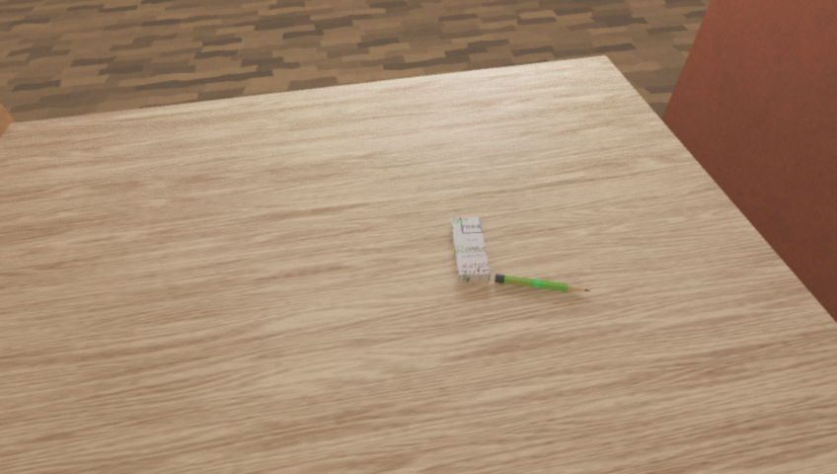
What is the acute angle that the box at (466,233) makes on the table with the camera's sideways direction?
87 deg
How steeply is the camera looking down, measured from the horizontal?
49 deg
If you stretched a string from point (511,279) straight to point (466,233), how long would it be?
0.078 meters
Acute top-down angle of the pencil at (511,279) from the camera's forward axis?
77 deg
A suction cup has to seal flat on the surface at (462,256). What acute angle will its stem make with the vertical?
1 deg
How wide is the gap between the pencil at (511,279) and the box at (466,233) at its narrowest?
0.006 meters
